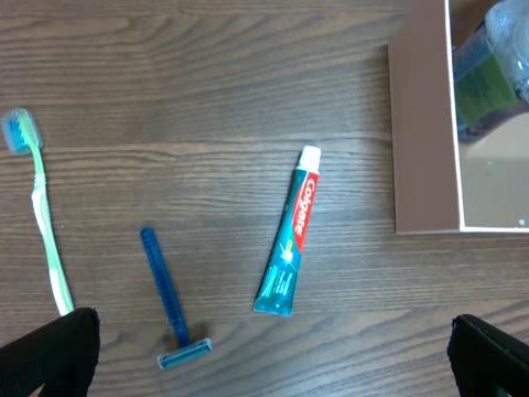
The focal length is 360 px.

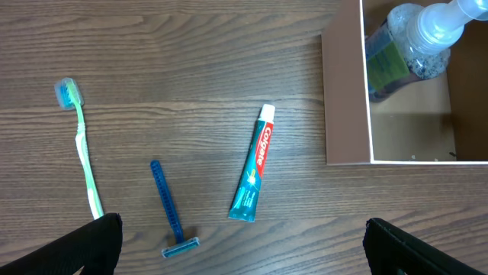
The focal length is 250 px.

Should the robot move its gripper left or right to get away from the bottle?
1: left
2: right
1
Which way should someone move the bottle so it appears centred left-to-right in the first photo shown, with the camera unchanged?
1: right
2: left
2
